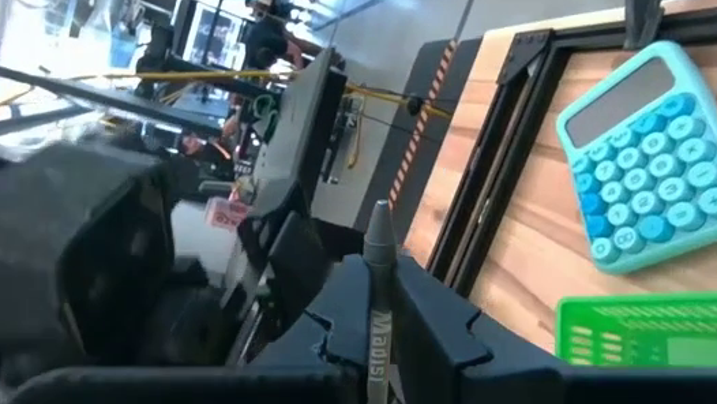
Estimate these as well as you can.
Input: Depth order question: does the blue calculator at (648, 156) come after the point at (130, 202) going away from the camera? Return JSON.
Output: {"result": true}
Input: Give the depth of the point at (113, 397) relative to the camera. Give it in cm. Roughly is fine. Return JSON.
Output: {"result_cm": 3}
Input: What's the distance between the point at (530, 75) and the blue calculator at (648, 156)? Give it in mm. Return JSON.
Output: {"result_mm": 188}
